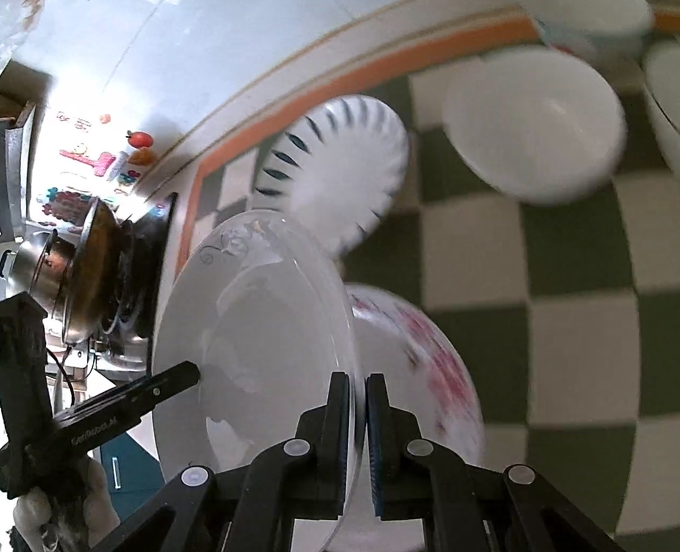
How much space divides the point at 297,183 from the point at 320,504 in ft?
1.038

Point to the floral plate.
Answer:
(426, 363)

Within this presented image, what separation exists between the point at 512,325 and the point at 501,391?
0.137 feet

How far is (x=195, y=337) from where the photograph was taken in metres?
0.210

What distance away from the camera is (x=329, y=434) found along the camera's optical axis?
3.16 inches

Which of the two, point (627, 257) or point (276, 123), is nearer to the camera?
point (627, 257)

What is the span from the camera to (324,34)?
31.9 centimetres

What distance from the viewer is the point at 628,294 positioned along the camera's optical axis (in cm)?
14.1

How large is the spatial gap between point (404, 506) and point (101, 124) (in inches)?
26.39

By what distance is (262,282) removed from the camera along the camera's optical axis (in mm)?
181

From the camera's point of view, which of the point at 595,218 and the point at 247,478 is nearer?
the point at 247,478

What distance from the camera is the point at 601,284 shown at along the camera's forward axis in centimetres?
15.3

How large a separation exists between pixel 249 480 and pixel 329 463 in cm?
2.0

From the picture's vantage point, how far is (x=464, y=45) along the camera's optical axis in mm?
254

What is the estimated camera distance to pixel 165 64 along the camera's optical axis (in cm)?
34.2

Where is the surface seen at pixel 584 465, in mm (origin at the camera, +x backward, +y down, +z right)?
(-130, 110, 144)

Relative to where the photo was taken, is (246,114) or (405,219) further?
(246,114)

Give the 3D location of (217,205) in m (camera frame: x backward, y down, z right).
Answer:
(-0.444, -0.103, -0.175)
